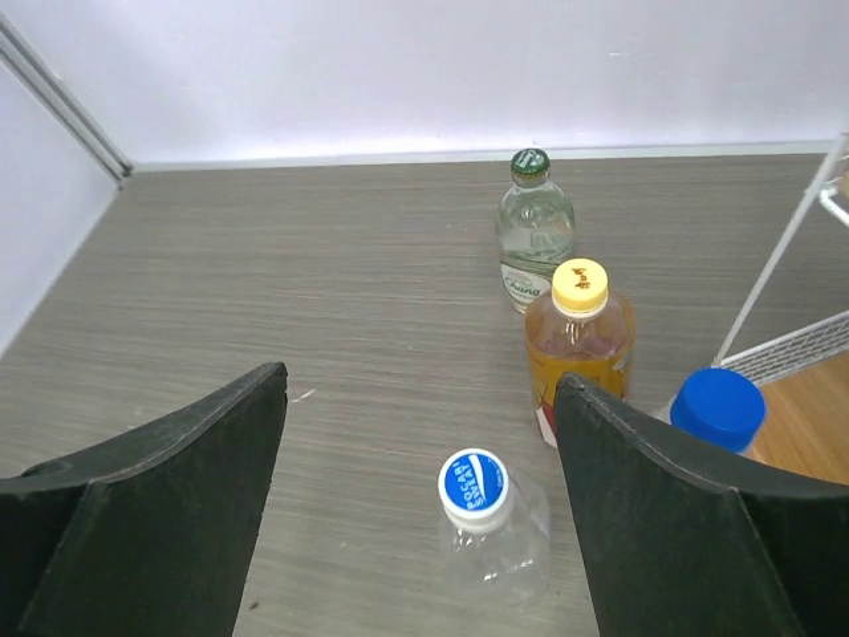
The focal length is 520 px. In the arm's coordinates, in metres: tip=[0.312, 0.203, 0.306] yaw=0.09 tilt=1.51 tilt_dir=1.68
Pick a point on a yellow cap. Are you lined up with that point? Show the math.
Yellow cap: pixel (579, 284)
Where the gripper would land if lowered straight down: (519, 570)
Error right in the picture: about 0.062 m
Error up in the picture: about 0.109 m
Picture right, in the arm's axes = (cos(yaw), sin(yaw)) = (cos(0.09), sin(0.09)) = (0.996, 0.090)
Picture up, in the arm's axes = (-sin(yaw), cos(yaw)) = (-0.090, 0.996)
Move = error right * picture right + error up * picture up = 0.062 * (0.996, 0.090) + 0.109 * (-0.090, 0.996) = (0.052, 0.114) m
Goal = tip + move = (0.312, 0.203) + (0.052, 0.114) = (0.364, 0.317) m
Length of the move = sqrt(0.052^2 + 0.114^2) = 0.125 m
Lined up (within 0.02 m)? 0.125 >= 0.02, so no
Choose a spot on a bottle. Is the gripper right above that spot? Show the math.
Bottle: pixel (535, 224)
Where the gripper would land if lowered straight down: (519, 570)
Error right in the picture: about 0.046 m
Error up in the picture: about 0.220 m
Picture right, in the arm's axes = (cos(yaw), sin(yaw)) = (cos(0.09), sin(0.09)) = (0.996, 0.090)
Picture up, in the arm's axes = (-sin(yaw), cos(yaw)) = (-0.090, 0.996)
Move = error right * picture right + error up * picture up = 0.046 * (0.996, 0.090) + 0.220 * (-0.090, 0.996) = (0.026, 0.223) m
Goal = tip + move = (0.312, 0.203) + (0.026, 0.223) = (0.338, 0.426) m
Length of the move = sqrt(0.026^2 + 0.223^2) = 0.225 m
Lined up (within 0.02 m)? 0.225 >= 0.02, so no
